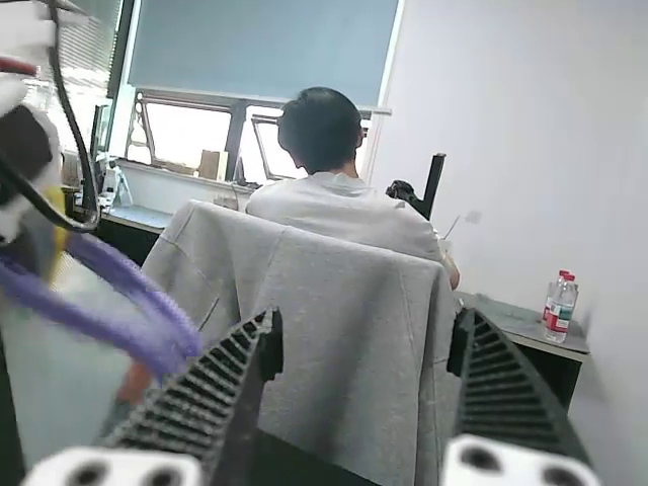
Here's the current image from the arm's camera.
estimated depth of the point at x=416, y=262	0.62 metres
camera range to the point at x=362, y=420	0.64 metres
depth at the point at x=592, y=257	1.55 metres
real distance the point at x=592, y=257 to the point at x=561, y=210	0.19 metres
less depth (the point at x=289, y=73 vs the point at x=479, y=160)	the point at x=479, y=160
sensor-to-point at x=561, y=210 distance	1.63 metres
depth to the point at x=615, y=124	1.55 metres
